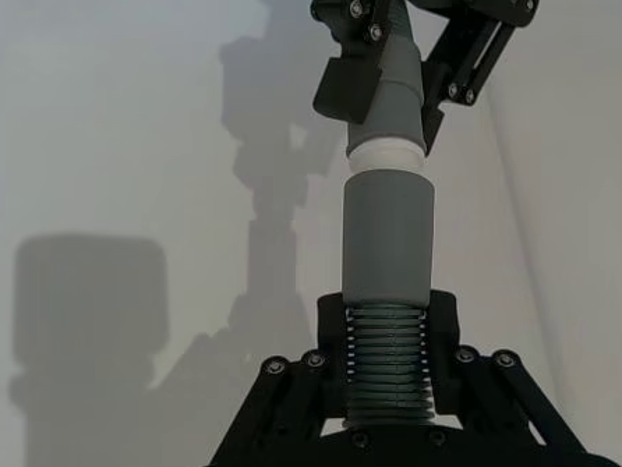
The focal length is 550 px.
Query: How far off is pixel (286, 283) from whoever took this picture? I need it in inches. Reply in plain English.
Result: Pixel (286, 283) appears at a camera distance of 11.4 inches.
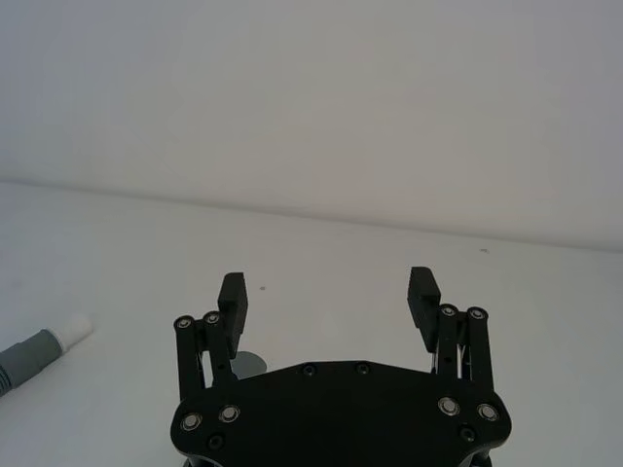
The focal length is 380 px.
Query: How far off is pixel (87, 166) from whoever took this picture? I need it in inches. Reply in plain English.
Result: Pixel (87, 166) appears at a camera distance of 21.7 inches.
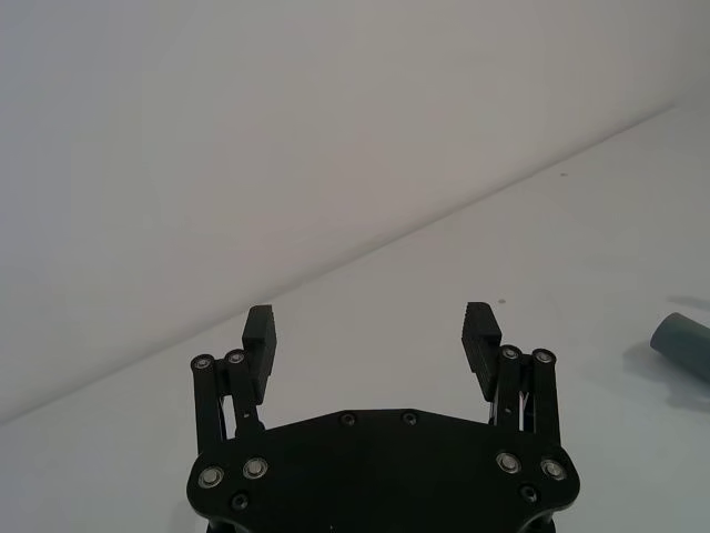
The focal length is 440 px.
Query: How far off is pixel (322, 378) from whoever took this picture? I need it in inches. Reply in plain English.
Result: Pixel (322, 378) appears at a camera distance of 12.4 inches.
